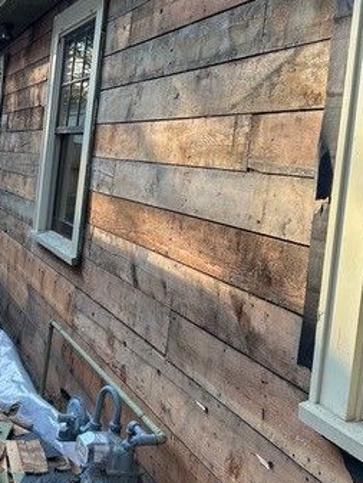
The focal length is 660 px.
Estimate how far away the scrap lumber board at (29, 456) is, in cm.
342.8
